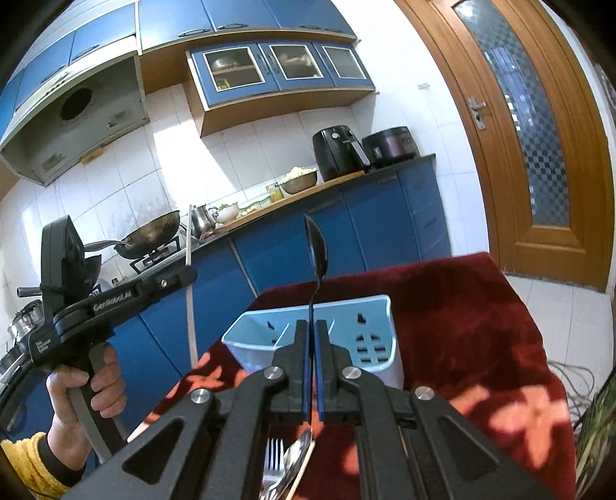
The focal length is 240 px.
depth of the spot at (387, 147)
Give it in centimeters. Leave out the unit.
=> 115.7
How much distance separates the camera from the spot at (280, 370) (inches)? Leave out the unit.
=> 3.1
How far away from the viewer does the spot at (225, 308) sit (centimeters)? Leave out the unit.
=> 73.0
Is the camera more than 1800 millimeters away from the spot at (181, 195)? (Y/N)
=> N.
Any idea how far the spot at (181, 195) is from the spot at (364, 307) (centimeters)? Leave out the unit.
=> 114.9
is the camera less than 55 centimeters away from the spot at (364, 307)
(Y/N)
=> Y.
